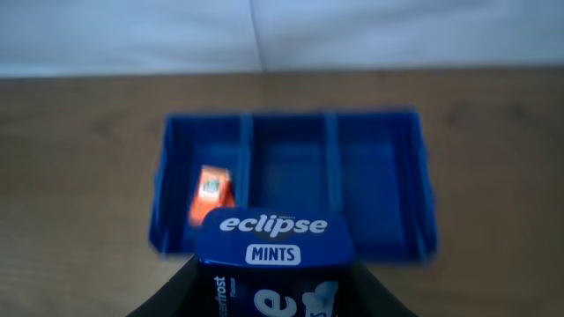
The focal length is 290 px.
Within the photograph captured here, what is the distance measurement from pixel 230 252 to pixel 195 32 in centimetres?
38.7

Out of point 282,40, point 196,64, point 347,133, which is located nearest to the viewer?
point 347,133

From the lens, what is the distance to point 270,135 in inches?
14.98

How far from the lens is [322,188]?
38.7 cm

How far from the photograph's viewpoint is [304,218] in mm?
77

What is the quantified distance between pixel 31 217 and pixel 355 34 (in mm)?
514

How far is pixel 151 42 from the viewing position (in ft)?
1.336

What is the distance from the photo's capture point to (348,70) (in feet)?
1.496

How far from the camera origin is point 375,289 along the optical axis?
6.2 centimetres

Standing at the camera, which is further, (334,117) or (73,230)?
(73,230)

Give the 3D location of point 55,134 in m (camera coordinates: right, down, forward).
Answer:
(-0.355, -0.042, 0.450)

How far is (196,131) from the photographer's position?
373mm

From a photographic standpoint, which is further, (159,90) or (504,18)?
(159,90)

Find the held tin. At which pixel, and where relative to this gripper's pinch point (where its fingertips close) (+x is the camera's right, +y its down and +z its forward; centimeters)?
(274,251), offset (-0.2, -0.9, -3.2)

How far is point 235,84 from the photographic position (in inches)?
18.18

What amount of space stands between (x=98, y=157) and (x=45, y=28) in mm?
186

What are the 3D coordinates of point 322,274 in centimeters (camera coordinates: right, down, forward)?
(1.0, 2.6, 6.5)

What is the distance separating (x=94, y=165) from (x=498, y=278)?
1.833 ft
